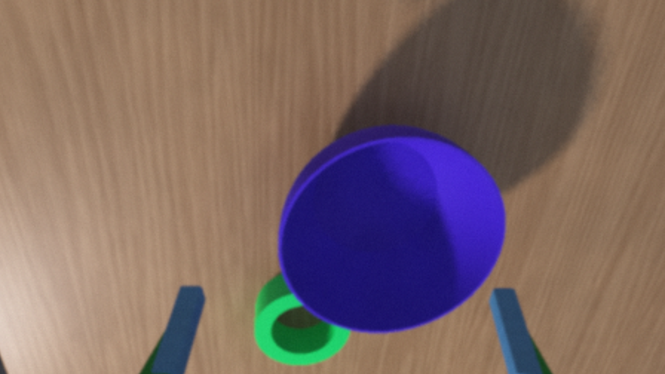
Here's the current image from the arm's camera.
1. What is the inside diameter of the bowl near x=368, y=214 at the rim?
9 cm
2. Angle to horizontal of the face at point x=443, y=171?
51°
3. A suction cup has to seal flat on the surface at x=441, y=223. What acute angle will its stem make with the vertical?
52°
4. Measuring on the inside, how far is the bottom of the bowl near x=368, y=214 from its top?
4 cm
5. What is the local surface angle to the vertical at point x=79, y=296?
90°
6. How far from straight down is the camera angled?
27°
